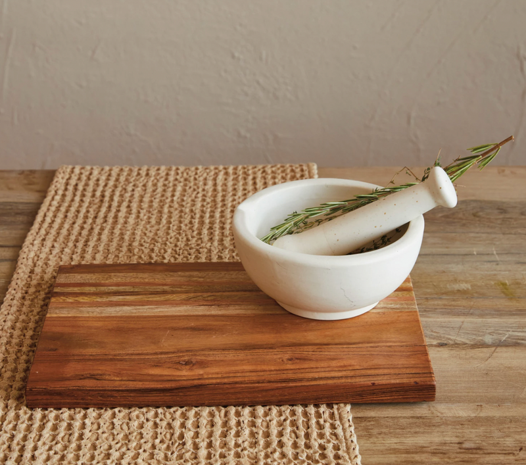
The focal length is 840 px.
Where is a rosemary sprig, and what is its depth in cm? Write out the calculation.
Pixel: (361, 200)
Edge pixels: (261, 238), (511, 139)
Apparent span = √((511 - 261)² + (238 - 139)²) = 269 px
Physical span ≈ 24.3 cm
Depth = focal length · physical span / apparent span = 840 · 24.3 / 269 = 75.9 cm
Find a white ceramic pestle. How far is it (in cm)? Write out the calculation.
Pixel: (373, 218)
Edge pixels: (277, 246), (454, 186)
Apparent span = √((454 - 277)² + (246 - 186)²) = 187 px
Physical span ≈ 15.9 cm
Depth = focal length · physical span / apparent span = 840 · 15.9 / 187 = 71.4 cm
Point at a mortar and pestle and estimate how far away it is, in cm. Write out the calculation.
Pixel: (327, 243)
Edge pixels: (242, 263), (455, 204)
Apparent span = √((455 - 242)² + (263 - 204)²) = 221 px
Physical span ≈ 18.4 cm
Depth = focal length · physical span / apparent span = 840 · 18.4 / 221 = 69.9 cm
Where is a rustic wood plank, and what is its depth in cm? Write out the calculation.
Pixel: (217, 342)
Edge pixels: (43, 332), (427, 355)
Apparent span = √((427 - 43)² + (355 - 332)²) = 385 px
Physical span ≈ 32.3 cm
Depth = focal length · physical span / apparent span = 840 · 32.3 / 385 = 70.5 cm
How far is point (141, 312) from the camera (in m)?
0.749
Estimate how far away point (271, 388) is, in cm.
67.8
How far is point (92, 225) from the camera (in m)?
0.915
